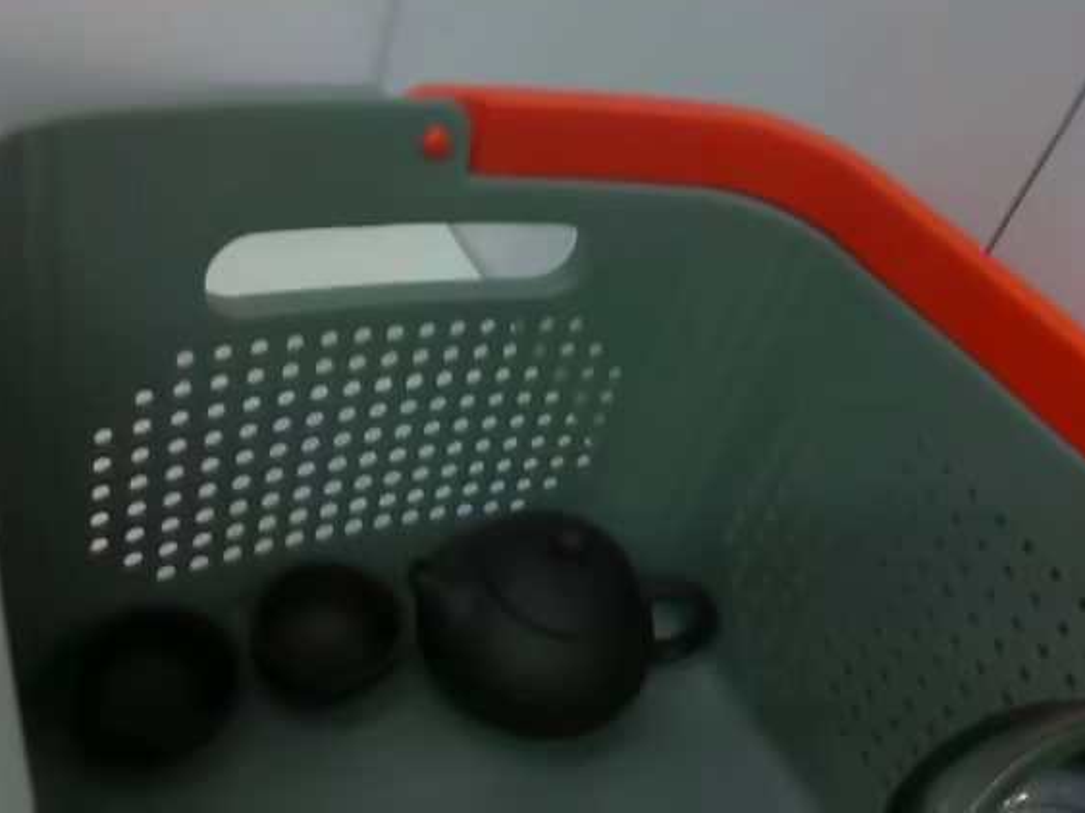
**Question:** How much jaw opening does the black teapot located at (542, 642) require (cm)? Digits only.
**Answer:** 7.2

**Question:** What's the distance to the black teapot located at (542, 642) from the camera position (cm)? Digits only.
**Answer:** 36.2

